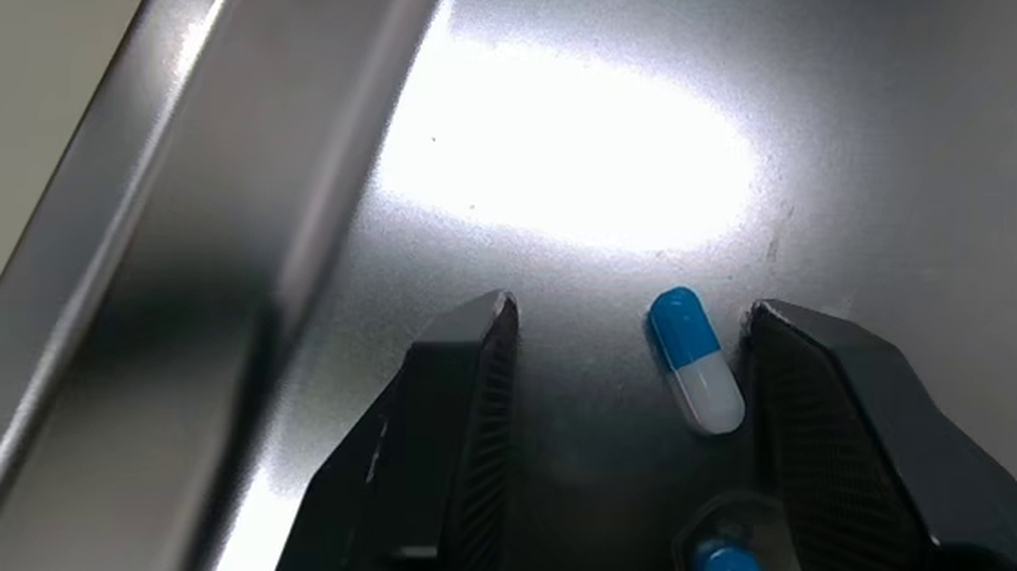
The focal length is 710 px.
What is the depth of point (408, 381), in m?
0.087
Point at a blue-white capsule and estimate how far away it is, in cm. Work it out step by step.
Position in the image: (702, 381)
Opposite edges: (665, 294), (724, 432)
Span in the image = √((724 − 665)² + (432 − 294)²) = 150 px
Real span ≈ 2.2 cm
Distance from the camera = focal length × real span / span in the image = 710 × 2.2 / 150 = 10.4 cm
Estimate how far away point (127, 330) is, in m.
0.087
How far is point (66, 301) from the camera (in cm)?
8.4
